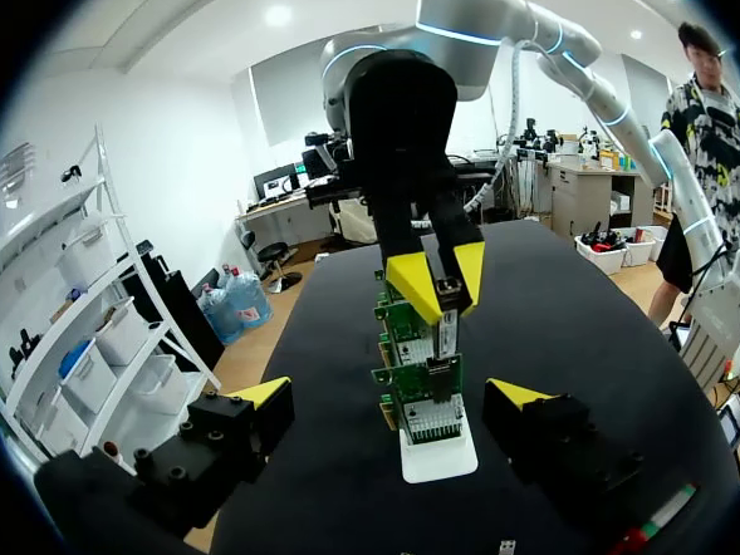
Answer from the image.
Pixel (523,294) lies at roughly 42.6 cm from the camera.
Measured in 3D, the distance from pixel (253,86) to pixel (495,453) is 383.0 cm.
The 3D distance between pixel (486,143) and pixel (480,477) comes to 311.0 cm.
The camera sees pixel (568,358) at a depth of 28.0 cm.
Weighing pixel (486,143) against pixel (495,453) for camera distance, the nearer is pixel (495,453).
